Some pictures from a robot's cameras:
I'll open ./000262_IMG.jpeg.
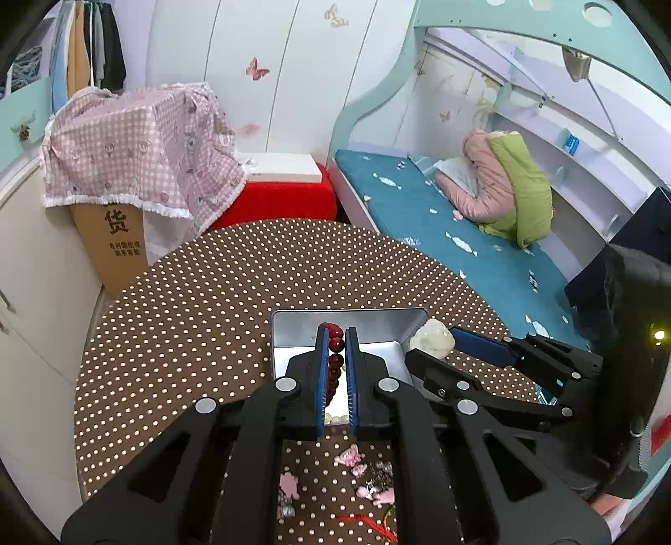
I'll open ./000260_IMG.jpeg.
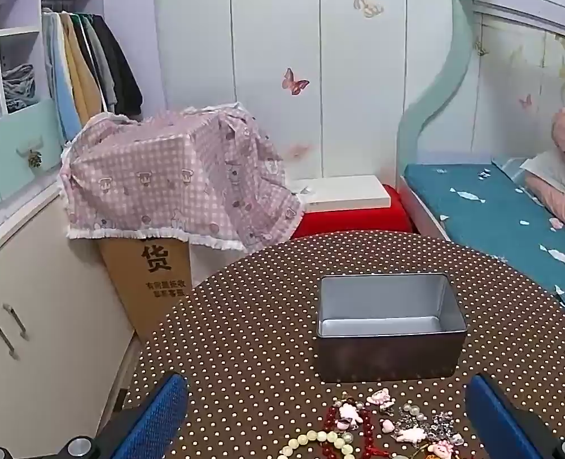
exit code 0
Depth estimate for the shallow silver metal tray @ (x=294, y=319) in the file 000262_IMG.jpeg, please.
around 20.9 cm

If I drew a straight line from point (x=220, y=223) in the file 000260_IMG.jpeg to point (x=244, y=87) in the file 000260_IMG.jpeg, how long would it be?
around 86.6 cm

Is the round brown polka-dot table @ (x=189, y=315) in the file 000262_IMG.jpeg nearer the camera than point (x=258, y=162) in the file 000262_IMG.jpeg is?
yes

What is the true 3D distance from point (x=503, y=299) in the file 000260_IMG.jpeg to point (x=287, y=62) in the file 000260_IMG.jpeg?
around 143.0 cm

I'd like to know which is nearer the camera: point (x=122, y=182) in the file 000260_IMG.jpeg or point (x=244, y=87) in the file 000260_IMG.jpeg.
point (x=122, y=182) in the file 000260_IMG.jpeg

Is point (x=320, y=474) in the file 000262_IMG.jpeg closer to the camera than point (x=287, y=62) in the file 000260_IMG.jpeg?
yes

